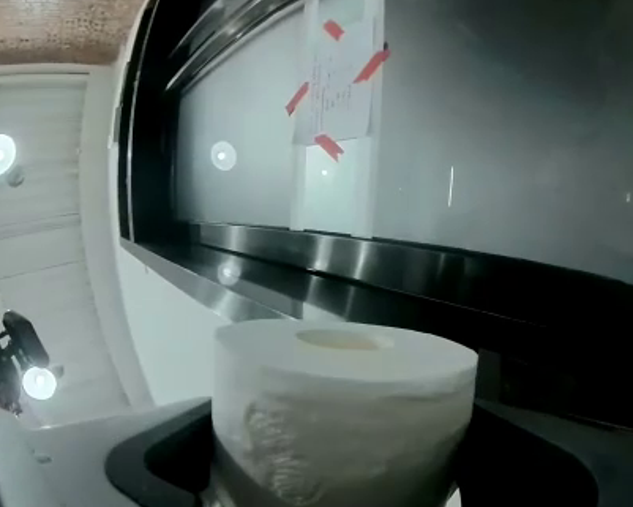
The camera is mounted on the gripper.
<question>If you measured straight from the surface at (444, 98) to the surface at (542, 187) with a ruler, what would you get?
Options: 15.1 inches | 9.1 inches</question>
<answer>9.1 inches</answer>
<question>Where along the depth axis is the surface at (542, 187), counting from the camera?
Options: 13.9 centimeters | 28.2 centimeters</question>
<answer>28.2 centimeters</answer>
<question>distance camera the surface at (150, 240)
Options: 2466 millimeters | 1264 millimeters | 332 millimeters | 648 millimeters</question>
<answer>1264 millimeters</answer>
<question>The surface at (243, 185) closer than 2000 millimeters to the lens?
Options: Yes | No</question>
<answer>Yes</answer>
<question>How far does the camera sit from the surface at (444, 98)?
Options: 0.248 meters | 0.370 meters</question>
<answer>0.370 meters</answer>
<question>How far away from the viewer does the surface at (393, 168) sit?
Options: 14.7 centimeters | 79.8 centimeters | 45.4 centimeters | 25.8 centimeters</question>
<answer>45.4 centimeters</answer>
